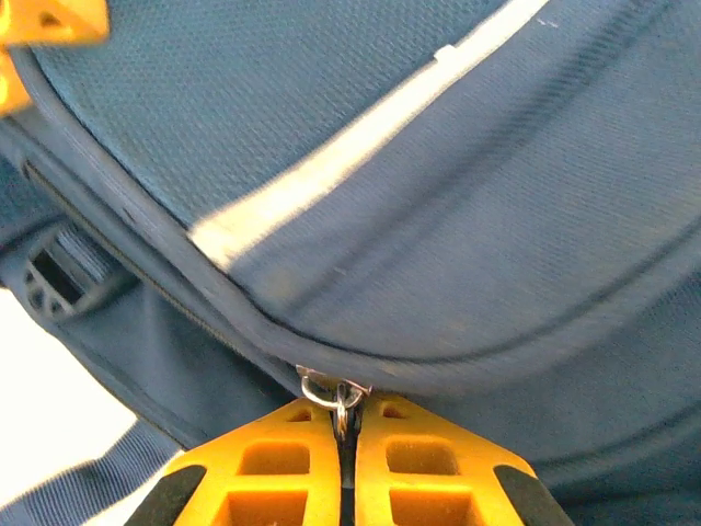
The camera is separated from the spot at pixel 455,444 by 0.070 m.
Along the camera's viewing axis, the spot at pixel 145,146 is 0.076 m out.
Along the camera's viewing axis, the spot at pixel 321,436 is 0.072 m out.
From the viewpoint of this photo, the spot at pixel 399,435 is 0.072 m away.
